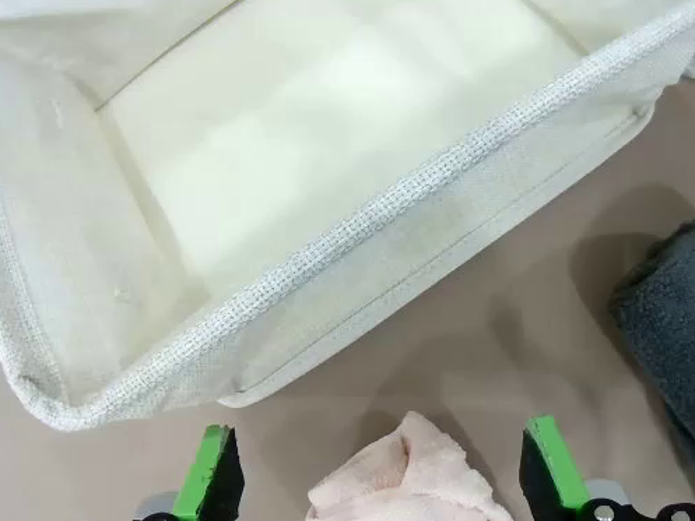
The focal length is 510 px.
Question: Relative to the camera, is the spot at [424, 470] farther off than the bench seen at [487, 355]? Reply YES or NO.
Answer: NO

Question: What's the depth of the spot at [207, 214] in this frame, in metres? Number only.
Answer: 0.260

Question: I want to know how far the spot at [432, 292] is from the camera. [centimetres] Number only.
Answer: 23.7

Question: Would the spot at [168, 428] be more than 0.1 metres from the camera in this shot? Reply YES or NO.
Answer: YES

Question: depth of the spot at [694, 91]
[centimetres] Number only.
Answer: 22.2

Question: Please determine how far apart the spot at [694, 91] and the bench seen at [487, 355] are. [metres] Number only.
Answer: 0.187

